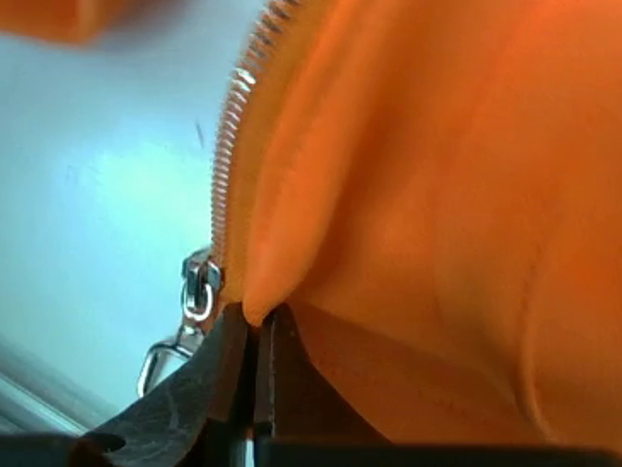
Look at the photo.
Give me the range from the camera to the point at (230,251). About 5 inches.
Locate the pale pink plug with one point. I can't answer that: there isn't a pale pink plug in the photo.
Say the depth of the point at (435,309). It's roughly 5 inches from the lens.
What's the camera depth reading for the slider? 6 inches from the camera.
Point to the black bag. This photo doesn't show any black bag.
